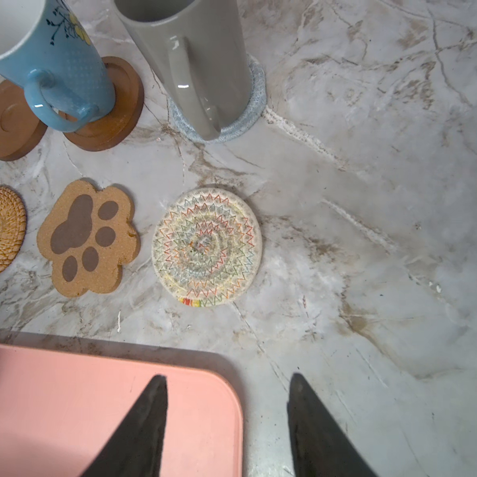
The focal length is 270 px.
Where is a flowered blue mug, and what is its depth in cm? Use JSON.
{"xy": [28, 37], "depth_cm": 20.2}
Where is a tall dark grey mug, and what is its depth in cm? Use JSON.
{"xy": [187, 35], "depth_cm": 16.8}
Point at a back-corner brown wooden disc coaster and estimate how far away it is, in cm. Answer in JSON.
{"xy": [9, 128], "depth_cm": 34.3}
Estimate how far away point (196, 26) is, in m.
0.166
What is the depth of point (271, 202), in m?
0.247
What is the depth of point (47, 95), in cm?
24.5
